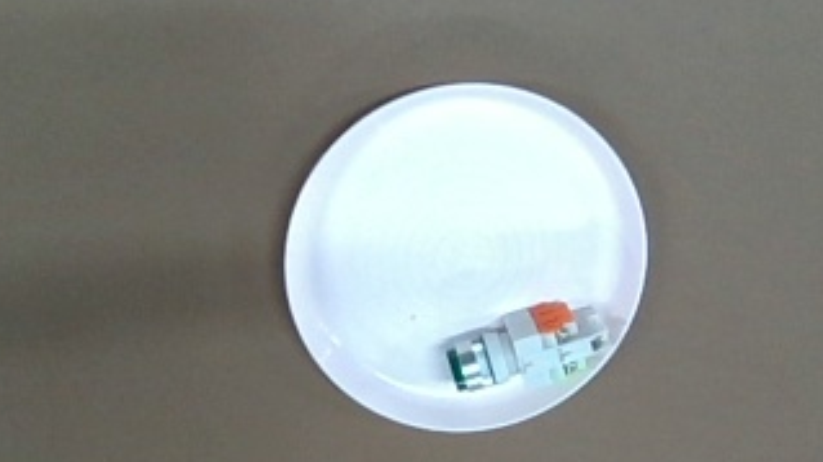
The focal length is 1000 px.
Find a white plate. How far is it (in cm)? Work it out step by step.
Location: (473, 202)
Edge pixels: (287, 256), (646, 256)
Size in the image = 646 - 287 = 359 px
Physical size ≈ 18.5 cm
Depth = focal length * physical size / size in the image = 1000 * 18.5 / 359 = 51.5 cm
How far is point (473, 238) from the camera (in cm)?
51.7
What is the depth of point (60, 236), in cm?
50.3
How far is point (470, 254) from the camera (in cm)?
52.0
